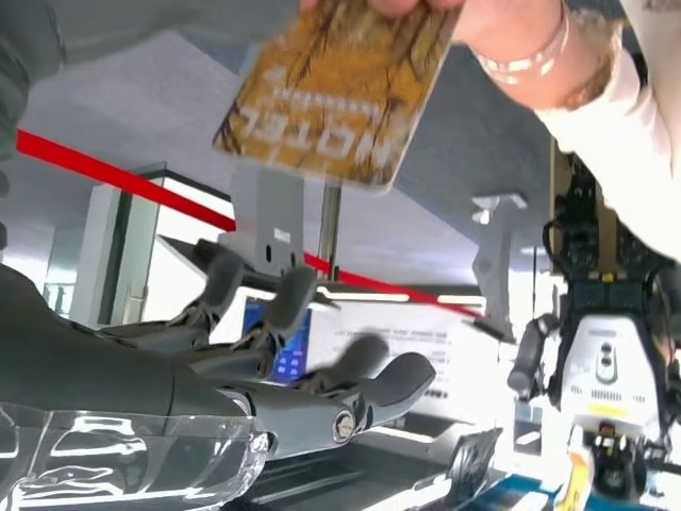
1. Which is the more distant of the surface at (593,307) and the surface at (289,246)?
The farther one is the surface at (593,307).
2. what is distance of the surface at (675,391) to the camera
Its depth is about 143 cm.
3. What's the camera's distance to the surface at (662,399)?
It's 140 cm away.
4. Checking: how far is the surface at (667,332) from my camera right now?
The surface at (667,332) sits about 154 cm away.
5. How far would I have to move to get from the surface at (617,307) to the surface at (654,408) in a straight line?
Just about 32 cm.
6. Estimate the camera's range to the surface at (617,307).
I'd say 155 cm.
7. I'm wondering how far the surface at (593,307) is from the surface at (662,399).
My estimate is 33 cm.
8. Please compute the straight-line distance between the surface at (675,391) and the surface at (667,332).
Best guess: 20 cm.
